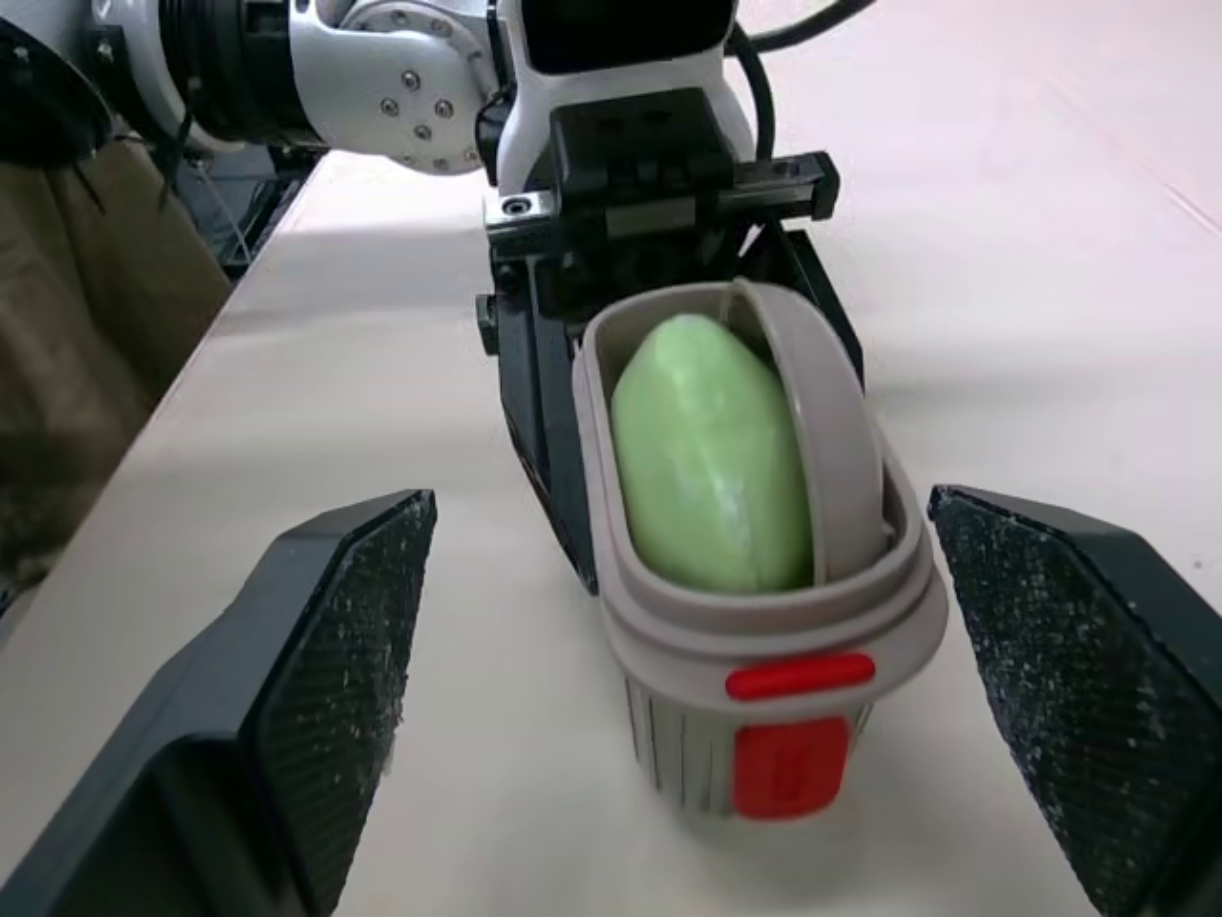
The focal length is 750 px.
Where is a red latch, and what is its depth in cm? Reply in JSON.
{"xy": [799, 679], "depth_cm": 9.0}
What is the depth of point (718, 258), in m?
0.163
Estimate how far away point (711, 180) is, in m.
0.150
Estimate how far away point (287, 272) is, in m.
0.322
